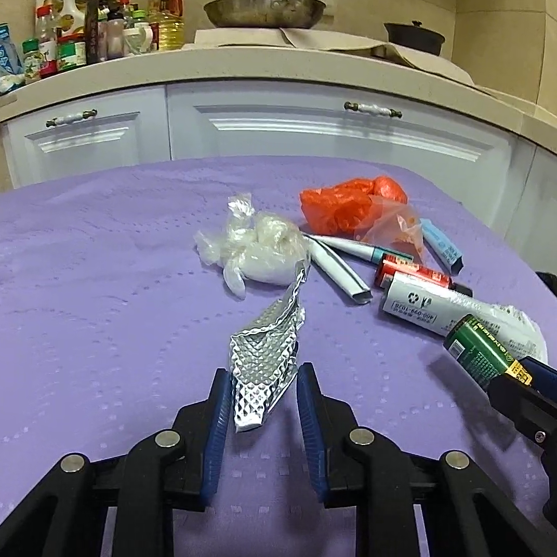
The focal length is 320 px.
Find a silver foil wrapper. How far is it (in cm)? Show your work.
Location: (263, 352)
Edge pixels: (230, 340), (297, 350)
Size in pixels = √((297 - 230)² + (350 - 340)²) = 68 px
Real size ≈ 2.8 cm
Depth = focal length × real size / size in pixels = 320 × 2.8 / 68 = 13.2 cm
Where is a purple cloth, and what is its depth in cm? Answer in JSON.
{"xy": [64, 316], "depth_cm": 18.0}
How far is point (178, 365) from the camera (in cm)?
15.9
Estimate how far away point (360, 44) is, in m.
0.47
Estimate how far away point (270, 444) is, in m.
0.13
